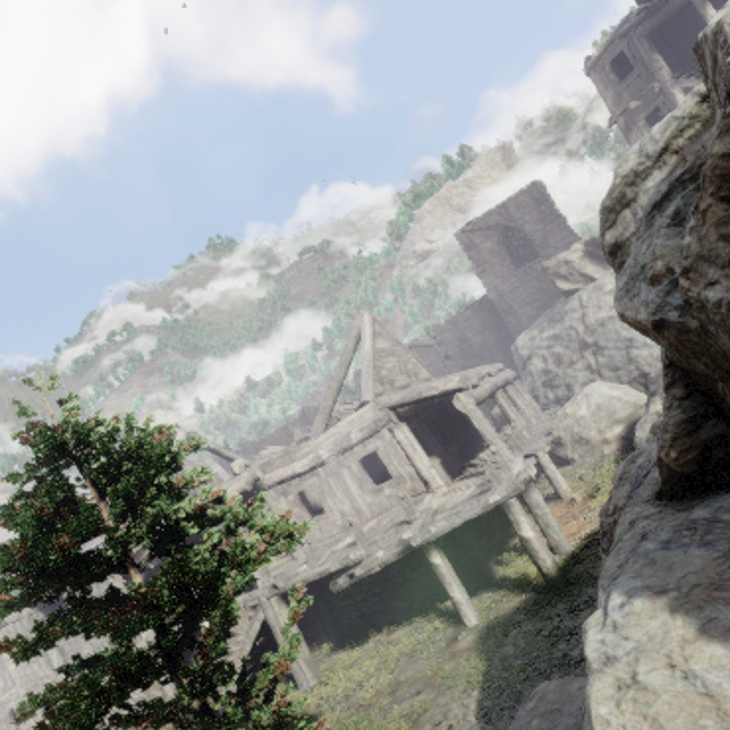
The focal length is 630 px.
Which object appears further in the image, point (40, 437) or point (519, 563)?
point (519, 563)

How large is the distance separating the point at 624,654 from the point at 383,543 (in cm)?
1104

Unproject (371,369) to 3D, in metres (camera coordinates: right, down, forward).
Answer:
(0.08, 0.19, 19.47)

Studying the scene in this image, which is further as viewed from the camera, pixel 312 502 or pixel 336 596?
pixel 312 502

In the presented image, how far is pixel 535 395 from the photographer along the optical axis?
94.2 feet

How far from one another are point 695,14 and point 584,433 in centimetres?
1800

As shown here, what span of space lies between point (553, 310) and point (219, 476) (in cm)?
2103

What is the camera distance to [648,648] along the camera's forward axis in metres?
4.78

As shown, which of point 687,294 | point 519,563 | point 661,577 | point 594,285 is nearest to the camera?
point 687,294

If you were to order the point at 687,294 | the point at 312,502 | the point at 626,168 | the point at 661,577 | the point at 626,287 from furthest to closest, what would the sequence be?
the point at 312,502
the point at 626,168
the point at 626,287
the point at 661,577
the point at 687,294

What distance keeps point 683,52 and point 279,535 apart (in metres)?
28.5

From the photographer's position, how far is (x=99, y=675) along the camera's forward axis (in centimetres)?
816

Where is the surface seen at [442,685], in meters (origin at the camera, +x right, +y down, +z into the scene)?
(1.47, 6.43, 12.83)

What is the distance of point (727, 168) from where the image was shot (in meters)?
3.92

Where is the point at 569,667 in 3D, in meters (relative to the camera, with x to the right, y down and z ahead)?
(3.36, 5.15, 11.15)

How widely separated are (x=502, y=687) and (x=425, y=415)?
10.4 metres

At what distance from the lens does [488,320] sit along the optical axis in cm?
4428

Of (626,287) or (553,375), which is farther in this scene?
(553,375)

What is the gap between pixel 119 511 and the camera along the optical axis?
8.36 metres

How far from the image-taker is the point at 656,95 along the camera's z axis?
91.4 ft

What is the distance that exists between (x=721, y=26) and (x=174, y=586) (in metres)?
7.28

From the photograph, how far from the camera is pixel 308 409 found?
44.2 meters

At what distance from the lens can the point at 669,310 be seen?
5.14m
